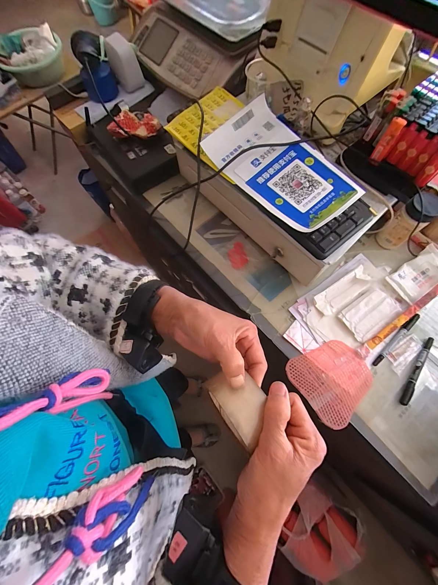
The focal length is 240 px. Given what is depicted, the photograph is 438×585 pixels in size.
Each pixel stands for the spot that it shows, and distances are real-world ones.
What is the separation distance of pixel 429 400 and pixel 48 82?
6.192ft

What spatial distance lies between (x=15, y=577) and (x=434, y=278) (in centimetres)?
67.2

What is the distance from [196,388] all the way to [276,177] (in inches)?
38.76

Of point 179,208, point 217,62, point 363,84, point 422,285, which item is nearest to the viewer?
point 363,84

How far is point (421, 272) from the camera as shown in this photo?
19.18 inches

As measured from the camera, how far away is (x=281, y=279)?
0.503 m

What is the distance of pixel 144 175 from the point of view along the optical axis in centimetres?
55.8

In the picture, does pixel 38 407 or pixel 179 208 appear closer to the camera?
pixel 38 407

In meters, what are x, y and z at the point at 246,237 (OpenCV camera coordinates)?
(0.061, -0.122, 0.535)

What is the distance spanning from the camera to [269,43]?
44.5cm

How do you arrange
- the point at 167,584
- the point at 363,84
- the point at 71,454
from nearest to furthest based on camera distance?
the point at 71,454 < the point at 167,584 < the point at 363,84

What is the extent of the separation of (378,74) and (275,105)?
0.579 feet

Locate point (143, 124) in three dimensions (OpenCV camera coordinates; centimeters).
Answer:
(-17.3, -38.6, 55.2)

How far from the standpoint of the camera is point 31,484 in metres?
0.155

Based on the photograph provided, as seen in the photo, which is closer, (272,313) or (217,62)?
(272,313)

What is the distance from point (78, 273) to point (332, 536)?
3.677 feet

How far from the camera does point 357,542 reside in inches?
30.82

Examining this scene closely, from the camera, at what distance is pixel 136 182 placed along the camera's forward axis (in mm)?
563

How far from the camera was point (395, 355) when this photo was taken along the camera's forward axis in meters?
0.440

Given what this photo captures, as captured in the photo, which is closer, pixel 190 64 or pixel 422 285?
pixel 422 285

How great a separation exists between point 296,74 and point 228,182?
0.237 metres

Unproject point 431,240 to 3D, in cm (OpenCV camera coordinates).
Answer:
(45.1, -11.0, 51.0)

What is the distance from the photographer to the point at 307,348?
0.448 m
